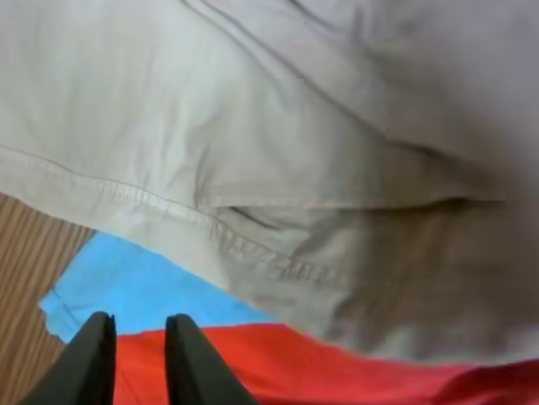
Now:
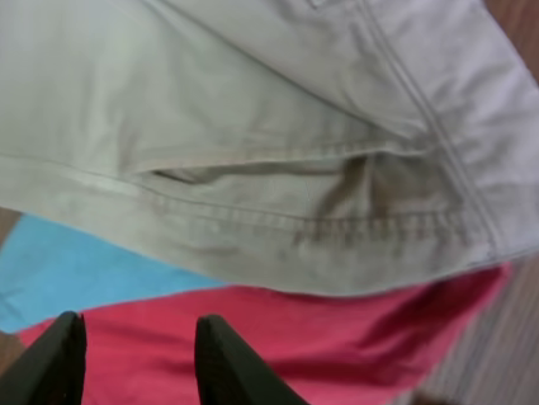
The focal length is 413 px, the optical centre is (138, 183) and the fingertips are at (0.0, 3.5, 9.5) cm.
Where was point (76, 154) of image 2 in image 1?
[154, 181]
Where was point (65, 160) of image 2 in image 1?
[142, 185]
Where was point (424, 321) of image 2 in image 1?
[513, 387]
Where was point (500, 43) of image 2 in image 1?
out of view
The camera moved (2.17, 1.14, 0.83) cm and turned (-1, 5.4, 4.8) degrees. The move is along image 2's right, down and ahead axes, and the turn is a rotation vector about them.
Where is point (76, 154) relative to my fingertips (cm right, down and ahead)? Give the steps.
Match in image 1: (154, 181)
Lens distortion: small
Corrected for the turn = (154, 181) rotated by (1, -5.4, -4.8) degrees = (115, 174)
Parallax in x = 115 − 76 = 39 px
Pixels from centre = 115 − 138 = -23 px
Depth = (focal length × move right − pixels from centre × move ahead) ÷ parallax = (413 × 2.17 − (-23) × 0.83) ÷ 39 = (896.21 − (-19.09)) ÷ 39 = 915.3 ÷ 39 = 23.5 cm
Right of the camera = (x − centre x) × depth ÷ focal length = (76 − 138) × 23.5 ÷ 413 = -3.5 cm
Down from the camera = (y − centre y) × depth ÷ focal length = (154 − 183) × 23.5 ÷ 413 = -1.7 cm
From the fingertips = (right, down, depth) − fingertips = (-3.5, -1.7, 23.5) − (0.0, 3.5, 9.5) = (-3.5, -5.2, 14.0) cm
Between the fingers? no
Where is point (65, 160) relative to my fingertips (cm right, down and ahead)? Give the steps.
Match in image 1: (142, 185)
Lens distortion: small
Corrected for the turn = (142, 185) rotated by (1, -5.4, -4.8) degrees = (103, 179)
Parallax in x = 103 − 65 = 38 px
Pixels from centre = 103 − 138 = -35 px
Depth = (focal length × move right − pixels from centre × move ahead) ÷ parallax = (413 × 2.17 − (-35) × 0.83) ÷ 38 = (896.21 − (-29.05)) ÷ 38 = 925.26 ÷ 38 = 24.3 cm
Right of the camera = (x − centre x) × depth ÷ focal length = (65 − 138) × 24.3 ÷ 413 = -4.3 cm
Down from the camera = (y − centre y) × depth ÷ focal length = (160 − 183) × 24.3 ÷ 413 = -1.4 cm
From the fingertips = (right, down, depth) − fingertips = (-4.3, -1.4, 24.3) − (0.0, 3.5, 9.5) = (-4.3, -4.9, 14.8) cm
Between the fingers? no
